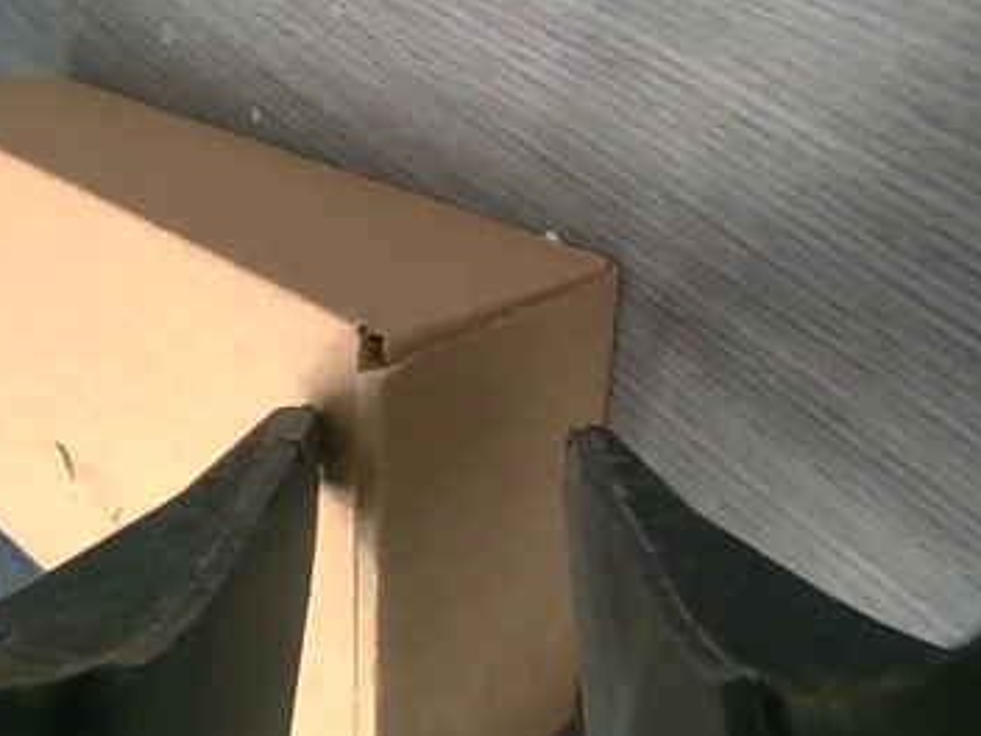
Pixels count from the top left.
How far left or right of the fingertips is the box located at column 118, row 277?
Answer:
Left: 53 millimeters.
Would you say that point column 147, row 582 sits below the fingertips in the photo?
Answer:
Yes.
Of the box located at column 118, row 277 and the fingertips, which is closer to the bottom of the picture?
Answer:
The fingertips.
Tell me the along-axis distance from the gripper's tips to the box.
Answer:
35 millimeters.
